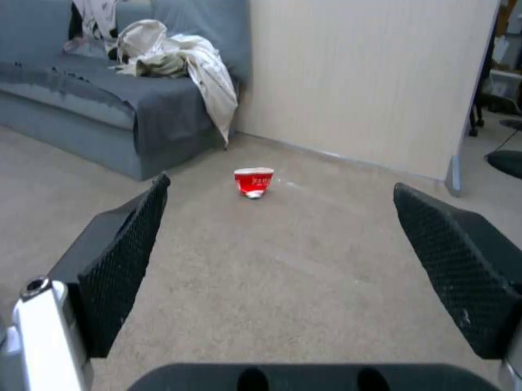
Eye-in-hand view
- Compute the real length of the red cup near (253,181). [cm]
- 13.2 cm
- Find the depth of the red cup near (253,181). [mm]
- 1030 mm
